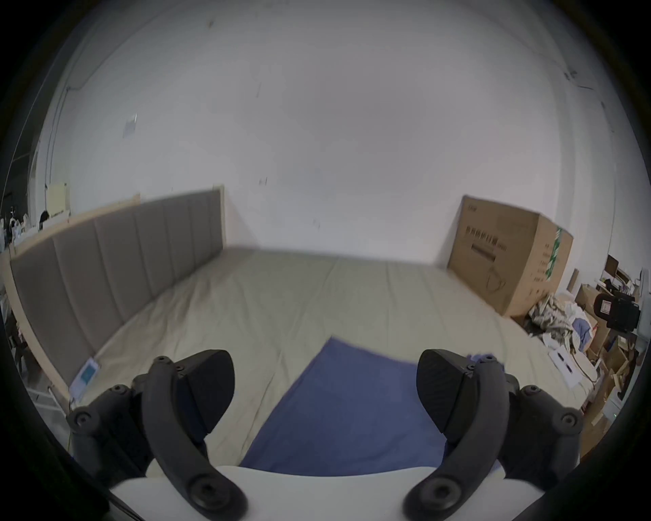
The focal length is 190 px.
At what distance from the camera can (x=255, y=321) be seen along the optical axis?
1.779 feet

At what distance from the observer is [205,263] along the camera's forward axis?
87.0cm

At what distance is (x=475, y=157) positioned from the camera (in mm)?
891

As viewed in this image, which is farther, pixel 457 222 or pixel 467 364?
pixel 457 222

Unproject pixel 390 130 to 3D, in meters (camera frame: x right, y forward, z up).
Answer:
(0.362, 0.885, 0.738)

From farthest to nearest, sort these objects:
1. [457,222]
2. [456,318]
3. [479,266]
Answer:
[457,222] > [479,266] > [456,318]

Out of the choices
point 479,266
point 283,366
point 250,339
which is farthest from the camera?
point 479,266

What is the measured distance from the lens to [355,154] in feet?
3.126

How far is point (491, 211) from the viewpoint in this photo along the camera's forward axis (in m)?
0.764

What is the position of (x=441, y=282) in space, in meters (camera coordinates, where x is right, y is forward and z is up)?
(0.622, 0.915, -0.114)

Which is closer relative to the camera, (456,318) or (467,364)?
(467,364)

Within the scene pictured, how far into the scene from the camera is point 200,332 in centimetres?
45.2

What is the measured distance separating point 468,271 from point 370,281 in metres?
0.651

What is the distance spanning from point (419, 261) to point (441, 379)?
125.6 cm

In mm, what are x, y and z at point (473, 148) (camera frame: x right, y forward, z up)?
(963, 870, 736)

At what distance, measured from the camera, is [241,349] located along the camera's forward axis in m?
0.433

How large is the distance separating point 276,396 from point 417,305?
23.79 inches

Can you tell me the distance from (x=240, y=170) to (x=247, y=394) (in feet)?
3.643

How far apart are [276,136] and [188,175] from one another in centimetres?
65.4

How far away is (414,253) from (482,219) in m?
0.487

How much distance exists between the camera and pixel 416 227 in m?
1.101

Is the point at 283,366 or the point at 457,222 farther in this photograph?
the point at 457,222

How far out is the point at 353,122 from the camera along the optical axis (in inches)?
34.58
